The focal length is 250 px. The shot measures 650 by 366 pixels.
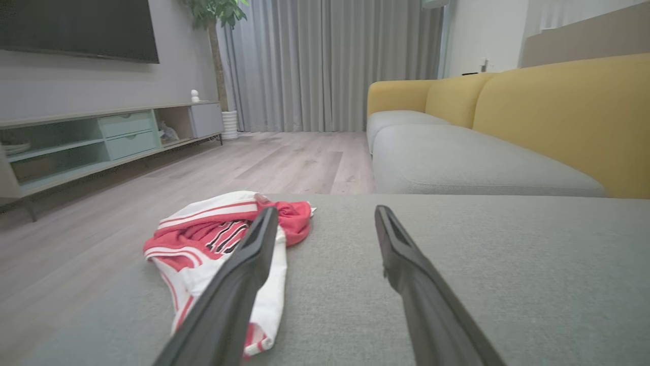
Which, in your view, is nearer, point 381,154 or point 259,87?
point 381,154

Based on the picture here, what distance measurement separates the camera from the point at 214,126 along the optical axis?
2.729 m

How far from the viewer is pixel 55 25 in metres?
1.411

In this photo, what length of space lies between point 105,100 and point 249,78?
2095 millimetres

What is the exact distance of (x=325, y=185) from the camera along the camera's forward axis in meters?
1.595

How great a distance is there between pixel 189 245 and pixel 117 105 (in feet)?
7.920

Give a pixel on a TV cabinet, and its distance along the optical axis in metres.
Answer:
(101, 138), 1.556 metres

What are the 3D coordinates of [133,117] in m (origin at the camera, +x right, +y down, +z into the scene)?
(-1.393, -0.559, 1.757)

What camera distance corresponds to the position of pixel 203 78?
306.1 cm

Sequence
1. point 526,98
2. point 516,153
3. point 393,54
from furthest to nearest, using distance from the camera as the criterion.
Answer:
1. point 393,54
2. point 526,98
3. point 516,153

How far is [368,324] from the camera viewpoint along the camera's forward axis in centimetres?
21.5

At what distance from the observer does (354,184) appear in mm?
1612

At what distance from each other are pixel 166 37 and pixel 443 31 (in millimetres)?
3222

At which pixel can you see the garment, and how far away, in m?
(203, 239), 0.307 m

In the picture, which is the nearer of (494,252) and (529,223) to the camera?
(494,252)

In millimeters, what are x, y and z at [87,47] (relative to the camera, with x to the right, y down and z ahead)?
(-1650, -1020, 1619)

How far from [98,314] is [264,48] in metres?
3.943

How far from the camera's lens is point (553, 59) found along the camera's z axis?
4.216ft

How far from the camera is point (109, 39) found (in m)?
1.777
